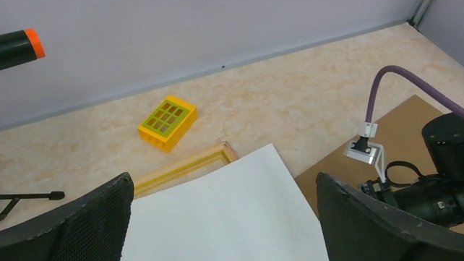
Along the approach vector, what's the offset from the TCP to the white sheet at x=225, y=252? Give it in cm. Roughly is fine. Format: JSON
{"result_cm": 9}
